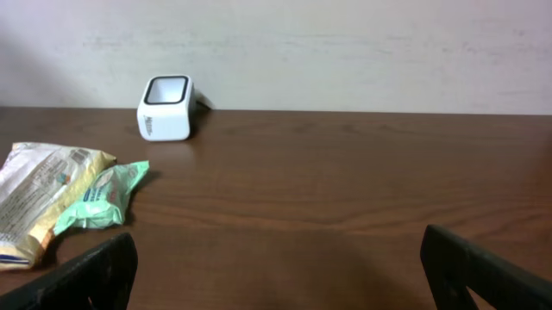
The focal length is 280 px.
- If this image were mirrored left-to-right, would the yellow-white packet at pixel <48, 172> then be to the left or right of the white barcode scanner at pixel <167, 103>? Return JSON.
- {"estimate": "right"}
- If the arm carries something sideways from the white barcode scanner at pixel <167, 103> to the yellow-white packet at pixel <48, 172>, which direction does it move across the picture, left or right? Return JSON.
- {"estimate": "left"}
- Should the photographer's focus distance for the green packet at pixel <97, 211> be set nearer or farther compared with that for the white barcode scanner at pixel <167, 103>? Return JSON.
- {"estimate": "nearer"}
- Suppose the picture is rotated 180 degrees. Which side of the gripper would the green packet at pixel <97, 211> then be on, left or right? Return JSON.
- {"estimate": "right"}
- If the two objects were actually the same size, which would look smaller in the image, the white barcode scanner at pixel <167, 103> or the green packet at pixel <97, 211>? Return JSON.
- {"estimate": "the white barcode scanner"}
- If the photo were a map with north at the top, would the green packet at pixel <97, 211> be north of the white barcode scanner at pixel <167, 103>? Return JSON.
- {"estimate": "no"}
